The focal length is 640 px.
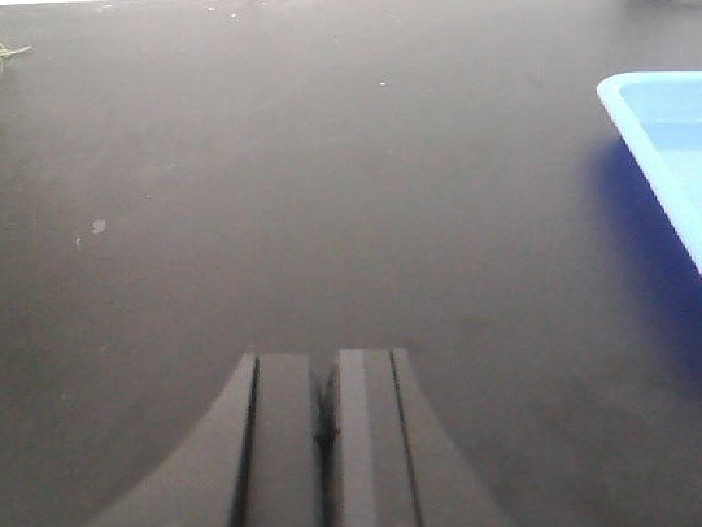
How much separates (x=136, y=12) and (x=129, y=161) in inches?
14.20

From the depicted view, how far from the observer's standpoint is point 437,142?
457mm

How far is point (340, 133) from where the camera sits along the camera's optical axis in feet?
1.555

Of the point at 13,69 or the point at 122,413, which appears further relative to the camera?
the point at 13,69

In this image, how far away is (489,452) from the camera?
0.257 metres

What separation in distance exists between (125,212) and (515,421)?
264 mm

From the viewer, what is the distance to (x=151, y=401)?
0.919 feet

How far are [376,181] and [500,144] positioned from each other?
0.317 feet

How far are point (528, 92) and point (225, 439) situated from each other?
0.483 metres

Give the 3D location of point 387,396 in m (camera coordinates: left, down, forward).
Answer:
(-0.006, 0.020, 0.100)

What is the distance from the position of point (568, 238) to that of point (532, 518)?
0.573 ft

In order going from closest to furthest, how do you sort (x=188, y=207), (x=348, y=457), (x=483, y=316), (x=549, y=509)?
(x=348, y=457)
(x=549, y=509)
(x=483, y=316)
(x=188, y=207)

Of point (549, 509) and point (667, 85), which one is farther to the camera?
point (667, 85)

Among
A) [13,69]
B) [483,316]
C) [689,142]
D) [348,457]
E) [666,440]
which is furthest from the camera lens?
[13,69]

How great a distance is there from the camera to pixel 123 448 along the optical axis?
0.262 m

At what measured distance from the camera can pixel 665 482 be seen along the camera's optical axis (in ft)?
0.806

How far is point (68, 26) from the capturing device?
0.691 meters

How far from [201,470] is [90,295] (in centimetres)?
28.2

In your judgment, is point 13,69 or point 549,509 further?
point 13,69

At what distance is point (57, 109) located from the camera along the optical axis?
52.2 cm

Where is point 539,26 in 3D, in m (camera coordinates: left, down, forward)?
(-0.186, -0.235, 0.639)

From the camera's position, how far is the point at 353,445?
90 mm

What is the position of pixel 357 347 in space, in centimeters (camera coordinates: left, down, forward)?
(-0.3, 3.9, 30.3)
